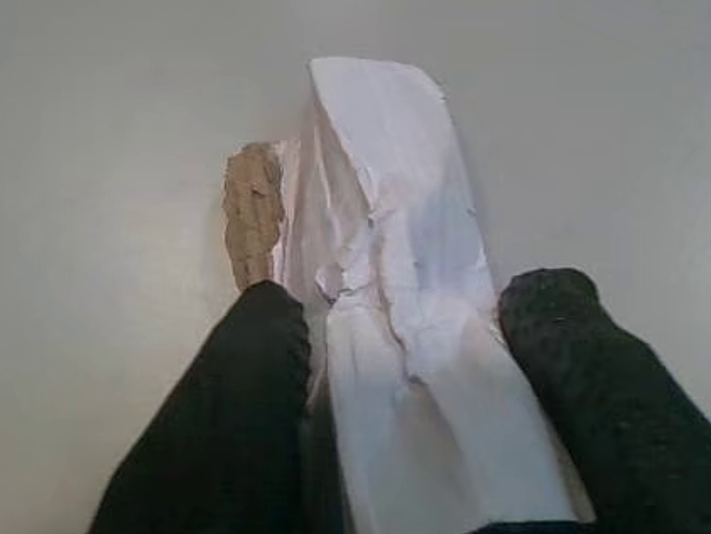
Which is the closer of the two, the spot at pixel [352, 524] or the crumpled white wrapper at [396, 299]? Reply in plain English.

Closer: the spot at pixel [352, 524]

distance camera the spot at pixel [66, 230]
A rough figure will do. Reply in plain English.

Close to 137 mm.

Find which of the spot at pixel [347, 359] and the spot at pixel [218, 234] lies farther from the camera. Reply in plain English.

It's the spot at pixel [218, 234].

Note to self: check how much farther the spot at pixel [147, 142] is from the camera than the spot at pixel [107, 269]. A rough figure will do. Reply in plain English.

It's 22 mm deeper.

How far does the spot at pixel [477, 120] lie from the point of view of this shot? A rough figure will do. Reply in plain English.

Looks like 143 mm.

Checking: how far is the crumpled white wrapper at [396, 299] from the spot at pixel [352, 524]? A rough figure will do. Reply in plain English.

roughly 31 mm

